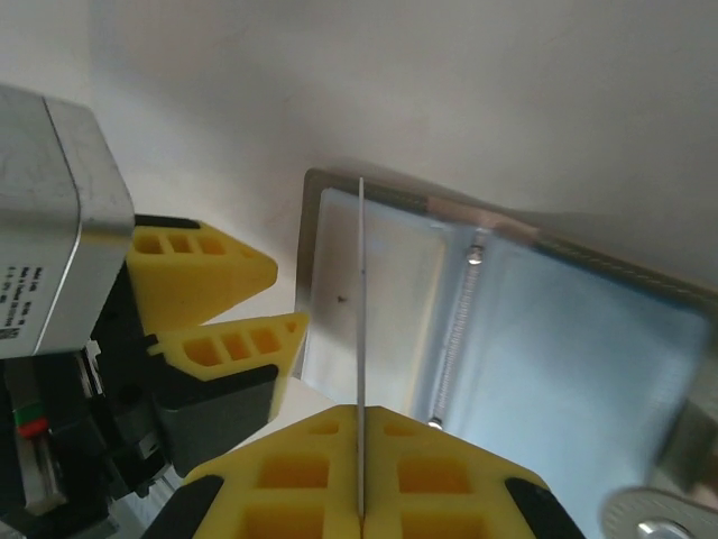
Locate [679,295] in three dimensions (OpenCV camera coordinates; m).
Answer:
(0.088, 0.007, 0.119)

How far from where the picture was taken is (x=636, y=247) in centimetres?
12.6

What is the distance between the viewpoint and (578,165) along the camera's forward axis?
0.430ft

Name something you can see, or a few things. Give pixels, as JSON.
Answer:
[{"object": "card", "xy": [360, 326]}]

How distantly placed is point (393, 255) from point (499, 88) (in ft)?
0.22

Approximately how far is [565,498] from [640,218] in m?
0.09

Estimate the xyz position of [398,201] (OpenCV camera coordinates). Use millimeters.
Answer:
(16, -27, 173)

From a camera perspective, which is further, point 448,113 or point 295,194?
point 295,194

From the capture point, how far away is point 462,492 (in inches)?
2.62

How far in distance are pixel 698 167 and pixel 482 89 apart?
6.5 centimetres

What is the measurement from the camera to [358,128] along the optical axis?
17.8 centimetres

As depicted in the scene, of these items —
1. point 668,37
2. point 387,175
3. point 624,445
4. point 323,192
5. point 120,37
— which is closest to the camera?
point 668,37

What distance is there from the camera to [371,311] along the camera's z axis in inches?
7.03

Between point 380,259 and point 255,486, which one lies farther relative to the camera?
point 380,259

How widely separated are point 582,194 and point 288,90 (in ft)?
0.43

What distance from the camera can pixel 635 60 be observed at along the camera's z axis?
0.12m

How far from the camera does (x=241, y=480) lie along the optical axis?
6.3cm

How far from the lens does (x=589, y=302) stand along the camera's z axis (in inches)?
5.03
